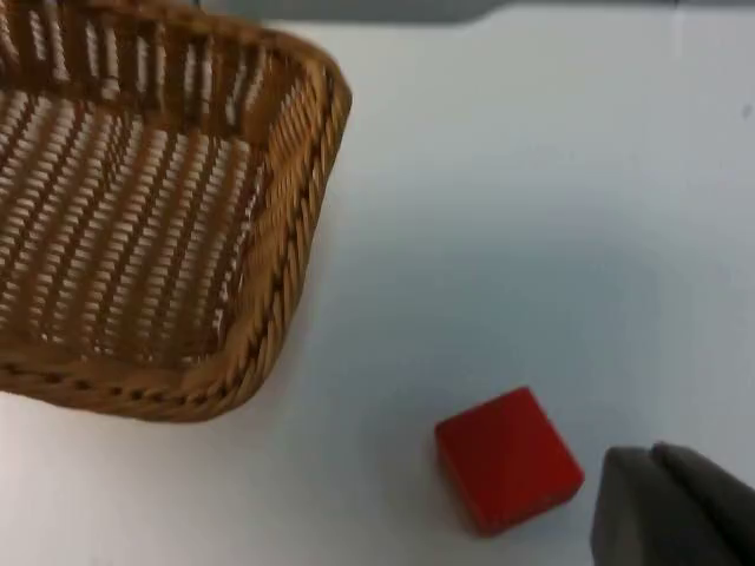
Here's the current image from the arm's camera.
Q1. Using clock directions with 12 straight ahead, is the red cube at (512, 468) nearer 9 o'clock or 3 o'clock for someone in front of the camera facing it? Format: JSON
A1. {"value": "9 o'clock"}

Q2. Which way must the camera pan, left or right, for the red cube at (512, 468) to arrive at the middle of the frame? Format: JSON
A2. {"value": "right"}

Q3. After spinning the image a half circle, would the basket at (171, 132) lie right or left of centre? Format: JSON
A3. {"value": "right"}

